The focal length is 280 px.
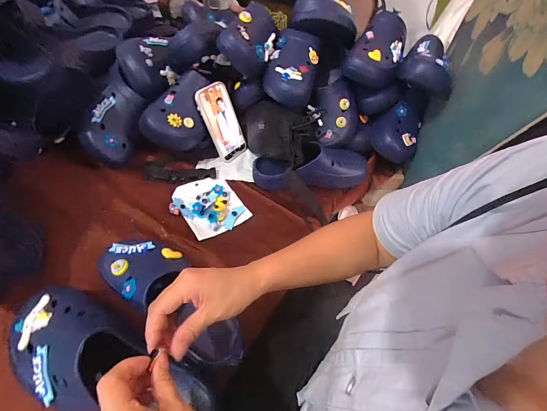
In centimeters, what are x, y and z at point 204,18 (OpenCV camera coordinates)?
(-19.9, -53.5, 80.9)

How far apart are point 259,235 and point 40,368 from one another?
0.352 m

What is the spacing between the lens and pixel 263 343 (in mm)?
464

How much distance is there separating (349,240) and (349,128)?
0.374 metres

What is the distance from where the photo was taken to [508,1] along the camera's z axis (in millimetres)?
505

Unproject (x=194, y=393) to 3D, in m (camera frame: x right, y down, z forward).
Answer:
(-0.099, 0.234, 0.352)

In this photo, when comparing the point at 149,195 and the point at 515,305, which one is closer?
the point at 515,305

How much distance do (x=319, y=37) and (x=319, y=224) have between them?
41.9 cm

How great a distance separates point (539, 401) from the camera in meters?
0.139

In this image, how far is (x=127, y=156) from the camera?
609 millimetres

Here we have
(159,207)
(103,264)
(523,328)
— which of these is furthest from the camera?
(159,207)

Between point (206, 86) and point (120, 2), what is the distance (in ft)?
1.560

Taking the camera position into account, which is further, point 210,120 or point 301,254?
point 210,120

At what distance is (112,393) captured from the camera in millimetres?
224

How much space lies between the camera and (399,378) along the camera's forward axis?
0.210 metres

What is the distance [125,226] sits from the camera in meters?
0.541

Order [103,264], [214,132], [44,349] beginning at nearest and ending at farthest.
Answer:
[44,349], [103,264], [214,132]

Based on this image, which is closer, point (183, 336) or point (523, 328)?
point (523, 328)

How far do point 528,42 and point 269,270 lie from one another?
530mm

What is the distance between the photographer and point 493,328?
5.72 inches

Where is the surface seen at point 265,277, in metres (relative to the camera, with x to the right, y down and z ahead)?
(-0.009, 0.088, 0.347)

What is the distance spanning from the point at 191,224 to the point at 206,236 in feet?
0.136

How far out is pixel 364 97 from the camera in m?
0.669
